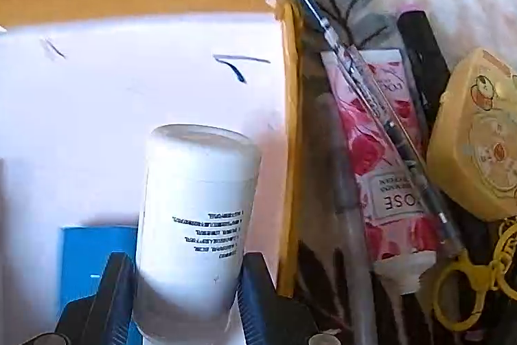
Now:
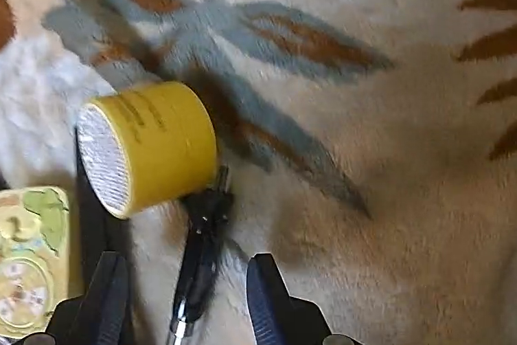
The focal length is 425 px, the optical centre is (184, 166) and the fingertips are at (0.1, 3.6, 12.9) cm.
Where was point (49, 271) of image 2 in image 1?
out of view
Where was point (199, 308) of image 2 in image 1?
out of view
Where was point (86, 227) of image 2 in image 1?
out of view
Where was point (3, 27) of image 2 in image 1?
out of view
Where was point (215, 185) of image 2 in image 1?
out of view
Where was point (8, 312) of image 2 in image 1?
[487, 163]
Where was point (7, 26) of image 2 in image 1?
out of view
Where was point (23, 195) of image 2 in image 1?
[513, 74]
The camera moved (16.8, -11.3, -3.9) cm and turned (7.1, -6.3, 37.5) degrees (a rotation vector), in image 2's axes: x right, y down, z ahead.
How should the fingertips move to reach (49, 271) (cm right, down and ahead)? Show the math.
Same point in image 1: out of view, so can't triangulate
Depth by eye ~ 15.1 cm
Right of the camera ~ -5.1 cm
Down from the camera ~ 3.9 cm
Offset = (right, down, depth) - fingertips = (-5.1, 3.9, 15.1) - (0.1, 3.6, 12.9) = (-5.2, 0.3, 2.2) cm
Would the fingertips close on that exact spot? no
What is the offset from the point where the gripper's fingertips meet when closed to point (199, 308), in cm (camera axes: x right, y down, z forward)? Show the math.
Same point in image 1: out of view, so can't triangulate
Depth by eye ~ 13.5 cm
Right of the camera ~ 0.5 cm
Down from the camera ~ 4.7 cm
Offset = (right, down, depth) - fingertips = (0.5, 4.7, 13.5) - (0.1, 3.6, 12.9) = (0.4, 1.1, 0.6) cm
Would the fingertips close on that exact spot? maybe
